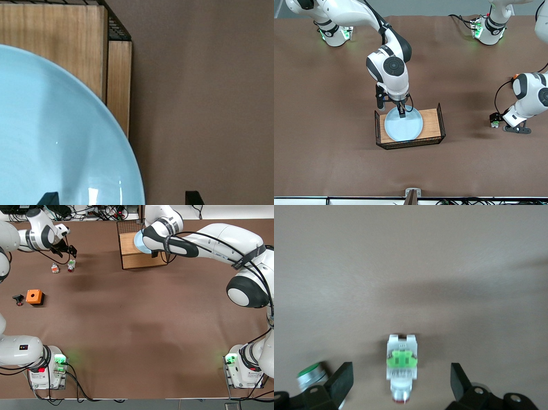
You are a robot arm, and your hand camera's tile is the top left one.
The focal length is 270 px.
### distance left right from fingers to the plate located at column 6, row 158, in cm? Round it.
About 7 cm to the left, I think.

